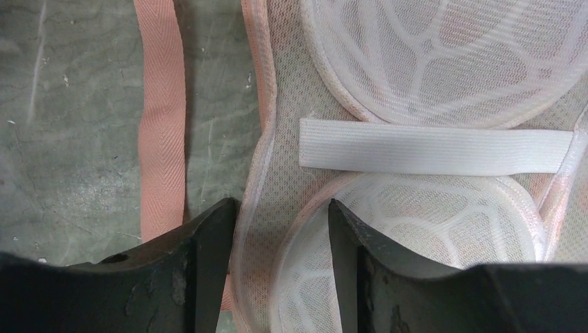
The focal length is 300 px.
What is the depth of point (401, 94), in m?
0.141
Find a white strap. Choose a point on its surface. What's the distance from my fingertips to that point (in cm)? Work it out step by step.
Where the fingertips would meet: pixel (280, 203), depth ≈ 14.9 cm
White strap: pixel (351, 146), depth ≈ 14.2 cm
Ahead = object depth - fingertip depth = 14.2 - 14.9 = -0.7 cm
Right of the fingertips ≈ 3.4 cm
Down from the fingertips ≈ -2.8 cm
Total distance = √(ahead² + right² + down²) = √((-0.7)² + 3.4² + (-2.8)²) = 4.5 cm
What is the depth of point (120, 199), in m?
0.143
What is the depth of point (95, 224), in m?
0.145
